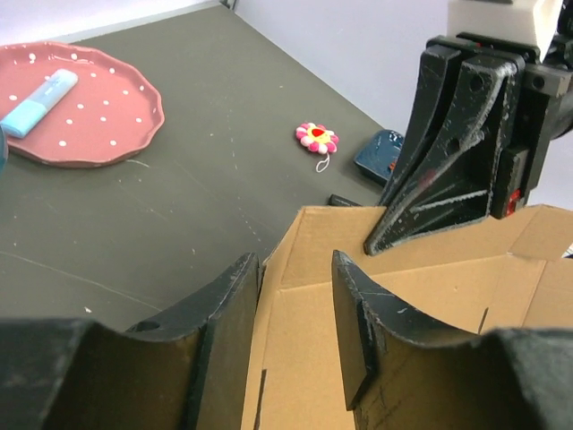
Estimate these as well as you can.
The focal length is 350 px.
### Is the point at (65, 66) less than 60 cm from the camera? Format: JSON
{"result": true}

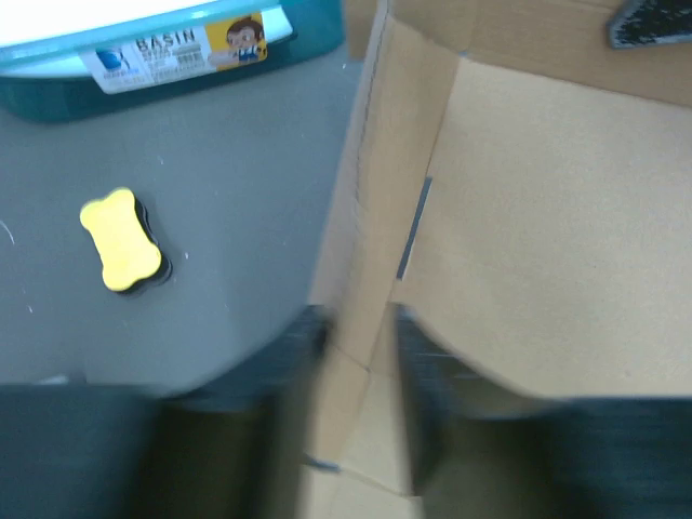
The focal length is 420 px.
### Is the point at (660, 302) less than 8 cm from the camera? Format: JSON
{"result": false}

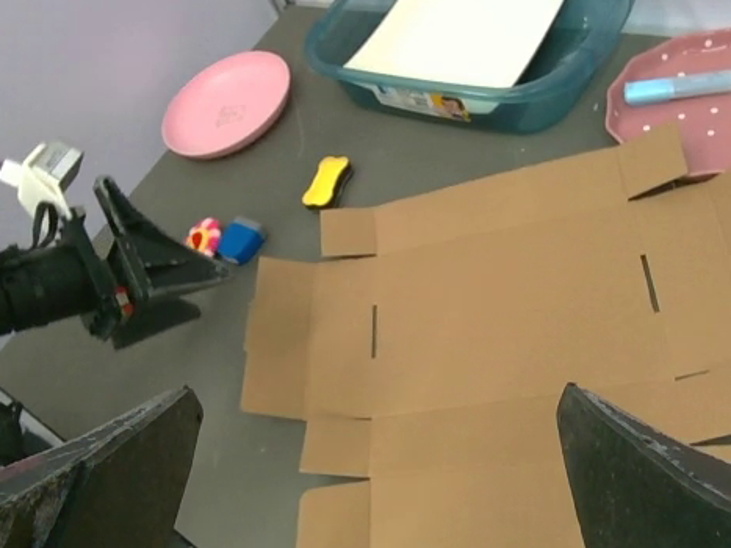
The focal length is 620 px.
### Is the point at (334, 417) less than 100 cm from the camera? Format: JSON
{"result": true}

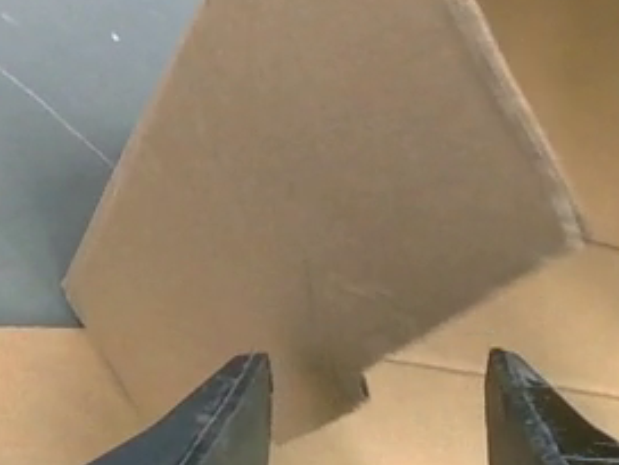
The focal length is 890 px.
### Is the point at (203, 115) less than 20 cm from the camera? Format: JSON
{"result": true}

